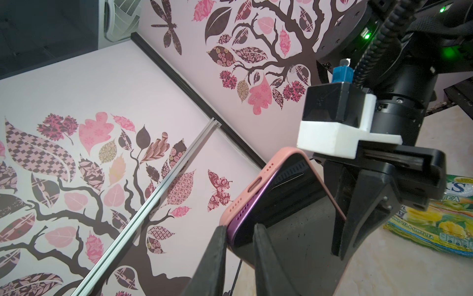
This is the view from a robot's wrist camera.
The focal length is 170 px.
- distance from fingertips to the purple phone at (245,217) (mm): 13
